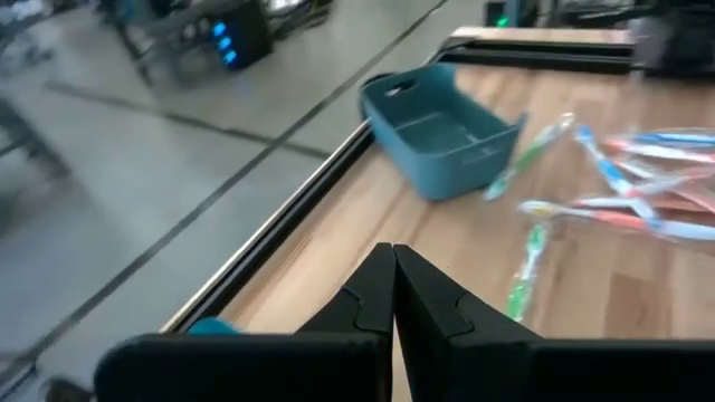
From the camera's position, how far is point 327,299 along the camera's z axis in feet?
1.18

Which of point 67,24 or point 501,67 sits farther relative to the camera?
point 67,24

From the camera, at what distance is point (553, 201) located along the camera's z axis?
40.1 centimetres

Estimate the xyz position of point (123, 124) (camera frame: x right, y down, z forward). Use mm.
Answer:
(-1973, -665, 2994)

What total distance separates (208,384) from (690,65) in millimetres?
721

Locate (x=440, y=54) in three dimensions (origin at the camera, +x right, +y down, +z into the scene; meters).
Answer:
(0.156, -0.290, 0.696)

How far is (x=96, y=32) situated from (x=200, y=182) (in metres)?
3.95

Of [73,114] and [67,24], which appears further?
[67,24]

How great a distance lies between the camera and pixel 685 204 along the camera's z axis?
1.200 feet

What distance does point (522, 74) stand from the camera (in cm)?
62.4

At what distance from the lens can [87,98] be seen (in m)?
3.58

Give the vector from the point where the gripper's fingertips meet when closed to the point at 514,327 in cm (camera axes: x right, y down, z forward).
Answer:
(1.6, 0.2, -4.9)

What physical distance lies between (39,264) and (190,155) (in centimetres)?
100.5

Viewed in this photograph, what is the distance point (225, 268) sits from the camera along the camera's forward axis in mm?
395

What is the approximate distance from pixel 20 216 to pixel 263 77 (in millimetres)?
2002

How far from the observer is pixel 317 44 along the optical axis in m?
3.62

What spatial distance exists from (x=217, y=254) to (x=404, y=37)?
264.8cm

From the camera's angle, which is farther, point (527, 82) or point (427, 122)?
point (527, 82)

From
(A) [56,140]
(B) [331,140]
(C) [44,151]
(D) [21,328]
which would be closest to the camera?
(D) [21,328]

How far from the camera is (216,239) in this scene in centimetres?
176.1

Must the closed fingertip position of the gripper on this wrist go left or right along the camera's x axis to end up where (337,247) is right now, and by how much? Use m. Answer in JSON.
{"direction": "left", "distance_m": 0.035}

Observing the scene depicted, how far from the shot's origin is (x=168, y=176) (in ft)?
7.52

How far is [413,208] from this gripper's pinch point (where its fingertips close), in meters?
0.33

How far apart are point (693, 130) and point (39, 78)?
587.6 cm

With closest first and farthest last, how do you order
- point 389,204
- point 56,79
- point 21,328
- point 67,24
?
point 389,204, point 21,328, point 56,79, point 67,24

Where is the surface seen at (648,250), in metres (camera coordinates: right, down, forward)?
(0.271, 0.044, 0.336)

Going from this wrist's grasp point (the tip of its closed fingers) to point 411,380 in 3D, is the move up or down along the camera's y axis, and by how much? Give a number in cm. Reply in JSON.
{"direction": "down", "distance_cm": 2.1}
